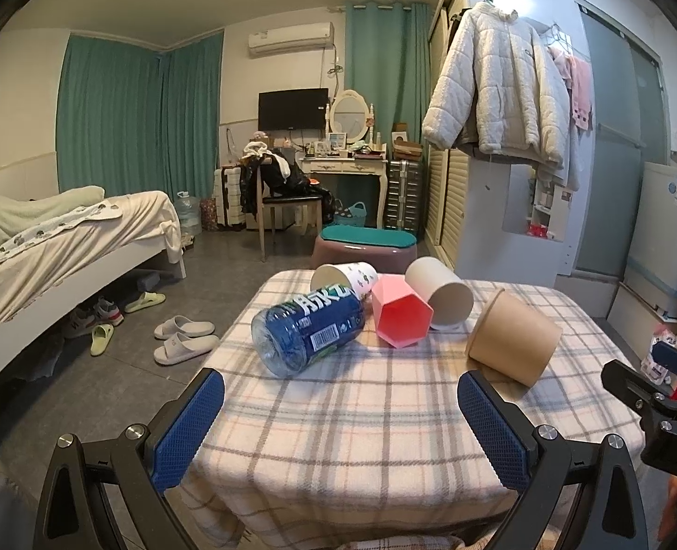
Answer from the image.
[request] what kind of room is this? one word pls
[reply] Bedroom
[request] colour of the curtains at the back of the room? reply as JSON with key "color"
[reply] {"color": "teal"}
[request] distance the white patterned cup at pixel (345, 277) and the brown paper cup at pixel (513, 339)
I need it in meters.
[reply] The actual distance between the white patterned cup at pixel (345, 277) and the brown paper cup at pixel (513, 339) is close to 0.209m.
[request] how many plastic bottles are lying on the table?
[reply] There is one plastic bottle lying on the table.
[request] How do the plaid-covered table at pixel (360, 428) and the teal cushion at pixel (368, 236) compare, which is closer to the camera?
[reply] Between the plaid-covered table at pixel (360, 428) and the teal cushion at pixel (368, 236), the one that comes first in depth is the plaid-covered table.
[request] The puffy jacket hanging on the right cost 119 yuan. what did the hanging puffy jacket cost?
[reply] The puffy jacket cost 119 yuan.
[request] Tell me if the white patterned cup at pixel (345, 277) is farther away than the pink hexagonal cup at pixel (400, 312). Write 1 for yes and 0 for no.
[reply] 1
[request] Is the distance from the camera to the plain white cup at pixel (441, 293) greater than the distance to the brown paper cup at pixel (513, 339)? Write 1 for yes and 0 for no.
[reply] 1
